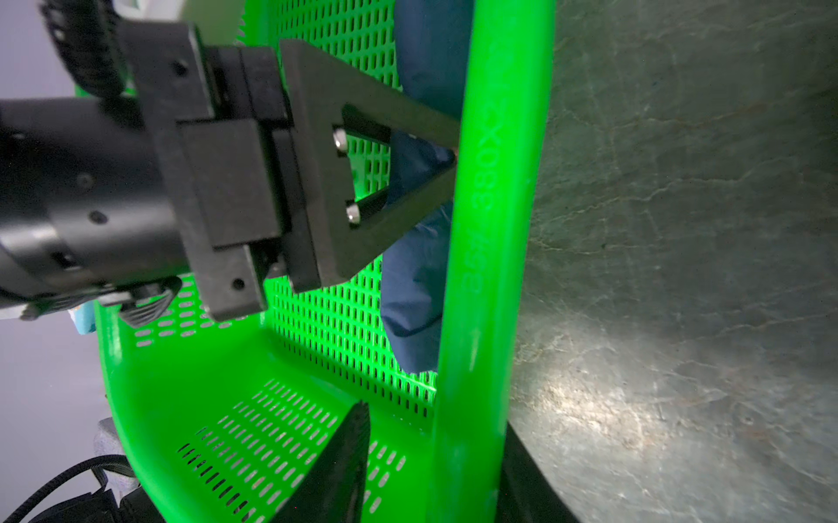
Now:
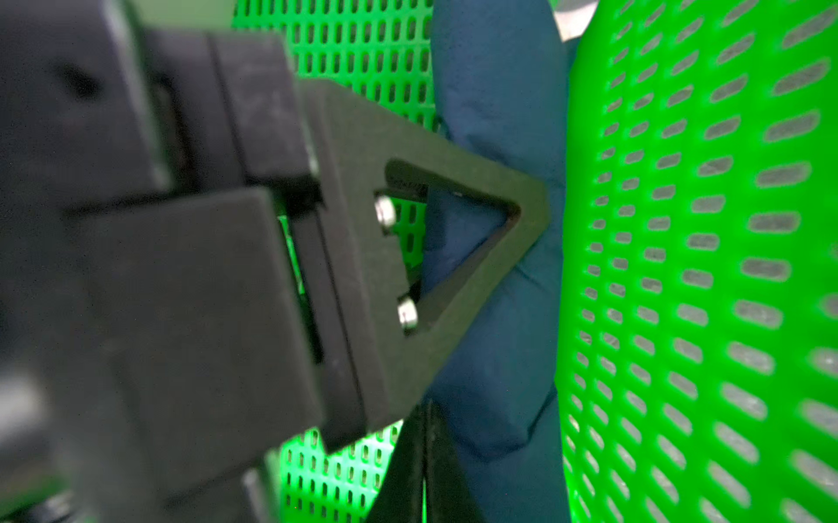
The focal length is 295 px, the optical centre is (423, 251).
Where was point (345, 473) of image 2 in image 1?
[336, 338]
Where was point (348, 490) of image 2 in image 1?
[338, 349]
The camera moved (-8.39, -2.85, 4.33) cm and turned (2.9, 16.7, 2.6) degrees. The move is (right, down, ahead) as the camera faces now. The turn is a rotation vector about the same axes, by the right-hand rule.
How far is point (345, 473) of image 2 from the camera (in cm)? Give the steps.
Same point in image 1: (336, 338)
Lens distortion: small, but non-square pixels can throw off triangulation
Estimated depth ≈ 14.8 cm
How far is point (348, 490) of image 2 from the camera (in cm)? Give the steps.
Same point in image 1: (338, 349)
Lens distortion: small, but non-square pixels can throw off triangulation
Estimated depth ≈ 14.8 cm
